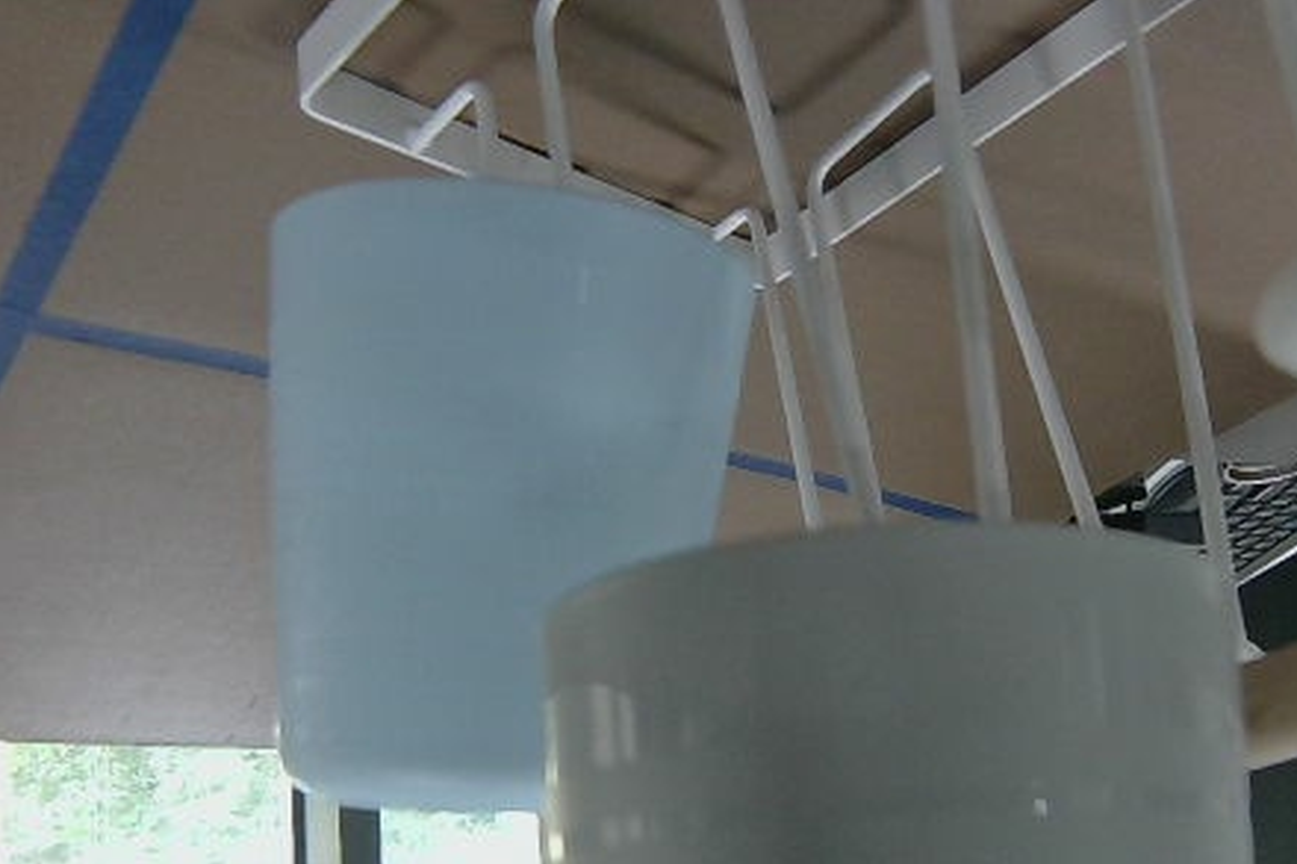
A gripper closing on the light-blue cup needs an opening of about 6.4 cm.
As far as I can tell, the light-blue cup is 18.1 cm from the camera.
